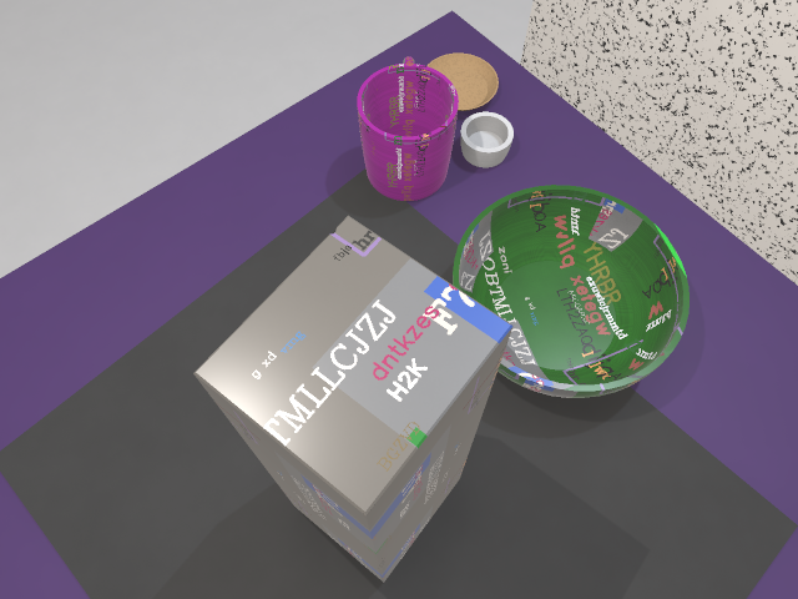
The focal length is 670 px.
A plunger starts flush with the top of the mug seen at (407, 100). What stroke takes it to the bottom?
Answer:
7.8cm.
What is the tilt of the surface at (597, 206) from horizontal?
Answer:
83°.
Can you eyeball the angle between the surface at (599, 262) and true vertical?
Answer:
52°.
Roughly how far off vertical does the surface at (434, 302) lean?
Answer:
90°.
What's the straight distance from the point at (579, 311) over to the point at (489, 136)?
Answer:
18.5cm.
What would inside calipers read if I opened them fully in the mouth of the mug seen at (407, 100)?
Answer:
7.2cm.
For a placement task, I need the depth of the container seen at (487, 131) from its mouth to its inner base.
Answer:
1.8cm.
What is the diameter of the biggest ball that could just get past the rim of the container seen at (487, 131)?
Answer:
3.7cm.
